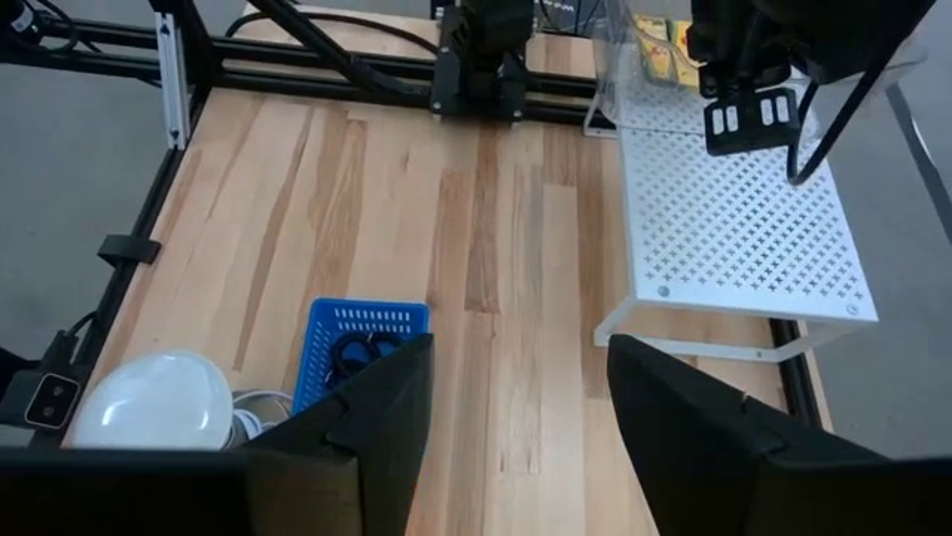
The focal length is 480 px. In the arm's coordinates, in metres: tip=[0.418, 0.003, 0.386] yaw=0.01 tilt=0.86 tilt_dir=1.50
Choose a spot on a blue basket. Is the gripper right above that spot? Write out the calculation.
Blue basket: at (342, 317)
Where the gripper would land: (450, 490)
Offset right in the picture ~ -0.116 m
Offset up in the picture ~ 0.156 m
Picture right, in the arm's axes = (cos(yaw), sin(yaw)) = (cos(0.01), sin(0.01)) = (1.000, 0.010)
Picture up, in the arm's axes = (-sin(yaw), cos(yaw)) = (-0.010, 1.000)
Move = offset right * picture right + offset up * picture up = -0.116 * (1.000, 0.010) + 0.156 * (-0.010, 1.000) = (-0.118, 0.155) m
Target = tip + move = (0.418, 0.003) + (-0.118, 0.155) = (0.300, 0.158) m
Distance to move = sqrt((-0.118)**2 + 0.155**2) = 0.195 m
Lined up (within 0.02 m)? 0.195 >= 0.02, so no
